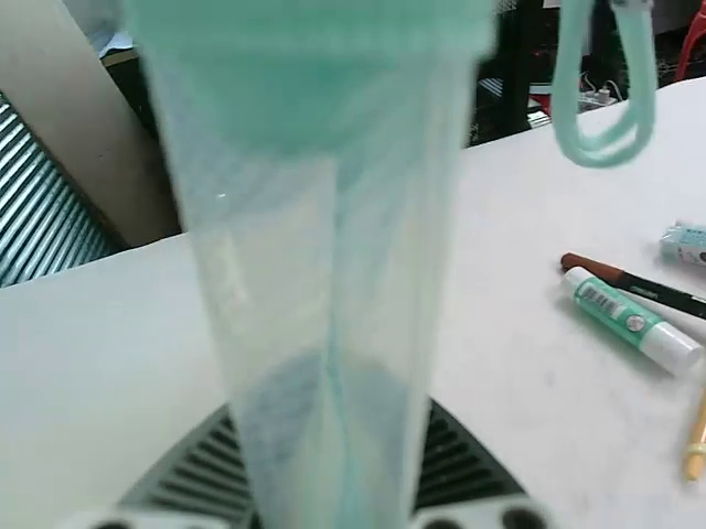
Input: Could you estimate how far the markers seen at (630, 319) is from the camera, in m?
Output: 0.253
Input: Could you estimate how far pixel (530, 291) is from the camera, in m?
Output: 0.288
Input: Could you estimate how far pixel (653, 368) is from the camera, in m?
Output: 0.244
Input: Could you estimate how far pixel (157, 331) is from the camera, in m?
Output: 0.328
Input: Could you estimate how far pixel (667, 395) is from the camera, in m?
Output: 0.233
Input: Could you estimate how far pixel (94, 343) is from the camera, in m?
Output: 0.330
